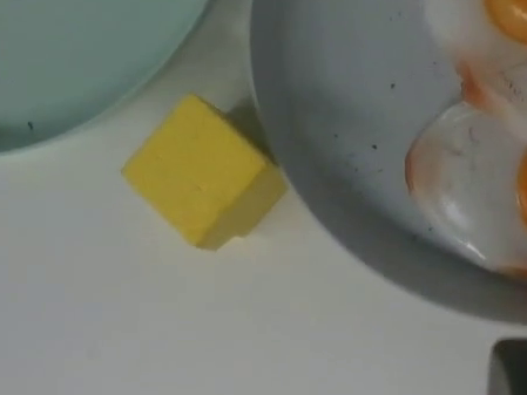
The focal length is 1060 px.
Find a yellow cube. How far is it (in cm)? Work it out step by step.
Pixel: (207, 179)
Opposite edges: (156, 131), (255, 225)
Size in pixels = √((255 - 156)² + (225 - 131)²) = 137 px
Real size ≈ 4.5 cm
Distance = focal length × real size / size in pixels = 1060 × 4.5 / 137 = 34.8 cm
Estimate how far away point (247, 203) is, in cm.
33.1
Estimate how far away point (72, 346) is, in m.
0.365
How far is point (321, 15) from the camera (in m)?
0.354
